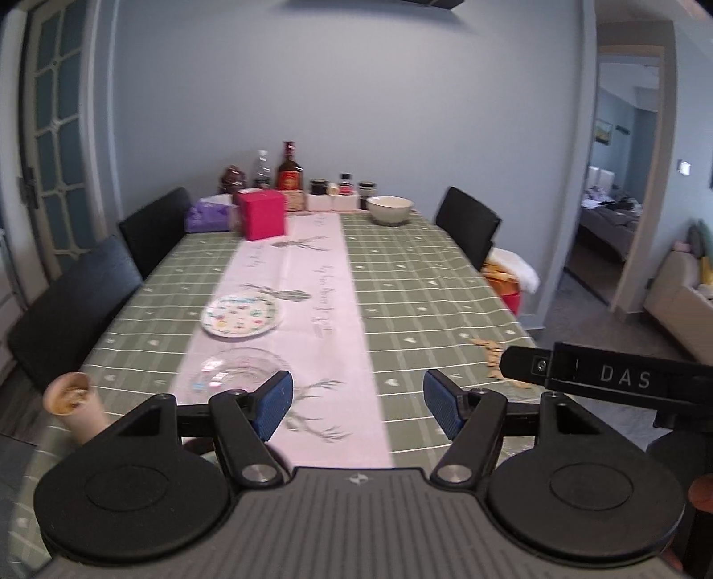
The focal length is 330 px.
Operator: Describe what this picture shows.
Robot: A black gripper is held in front of a long dining table with a green checked cloth and a pale pink runner, with plates, a bowl, bottles and boxes on it and dark chairs around it.
Operator: How far back from the lens is the purple pack at <208, 216>?
Robot: About 928 mm from the camera.
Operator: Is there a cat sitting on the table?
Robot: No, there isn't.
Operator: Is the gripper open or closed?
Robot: The gripper is open, with a gap between its two fingers.
Operator: Tell me the distance from the camera to the pale pink runner at <321, 284>.
Robot: 692 mm from the camera.
Operator: Camera distance of the red box at <262, 213>?
Robot: Looks like 875 mm.
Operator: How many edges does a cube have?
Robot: A cube has 12 edges.
